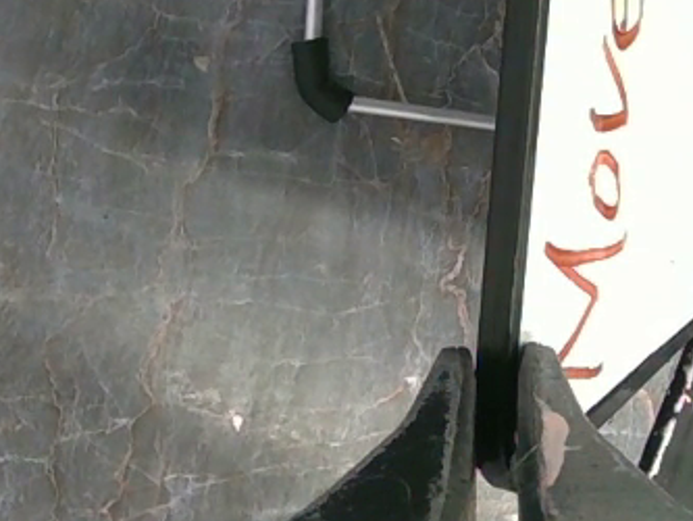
Please tell me the depth of pixel (x=127, y=307) as seen from the camera.
I'd estimate 0.268 metres.
Pixel (x=629, y=303) and pixel (x=219, y=190): which is further from the camera?
Pixel (x=219, y=190) is farther.
Looking at this photo, what's the depth of pixel (x=575, y=292)?
It's about 0.159 metres away.
